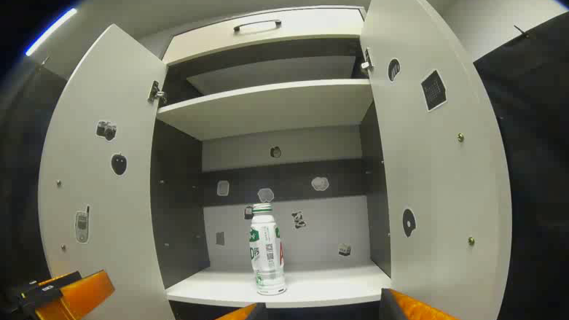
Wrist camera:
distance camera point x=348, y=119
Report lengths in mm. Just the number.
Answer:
630
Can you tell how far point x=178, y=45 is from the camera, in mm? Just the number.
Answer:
523
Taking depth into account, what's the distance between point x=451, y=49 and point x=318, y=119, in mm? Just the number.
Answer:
486
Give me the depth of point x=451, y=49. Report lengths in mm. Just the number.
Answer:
152
